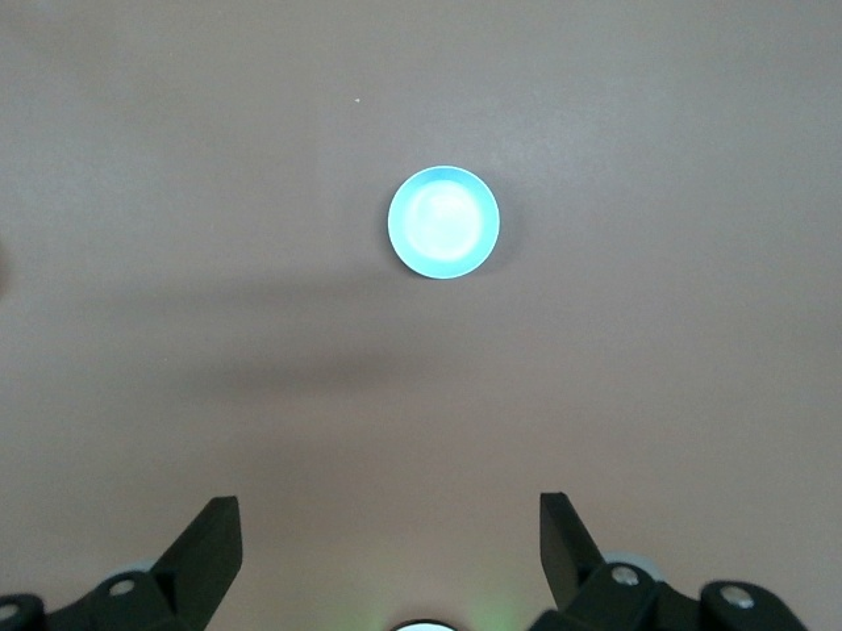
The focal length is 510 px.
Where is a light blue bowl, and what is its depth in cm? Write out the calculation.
Pixel: (442, 210)
Edge pixels: (444, 166), (444, 278)
Apparent size = 278 - 166 = 112 px
True size ≈ 12.2 cm
Depth = focal length × true size / apparent size = 510 × 12.2 / 112 = 55.6 cm
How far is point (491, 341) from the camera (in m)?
0.618
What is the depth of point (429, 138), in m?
0.569
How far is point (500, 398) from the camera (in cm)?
63.4
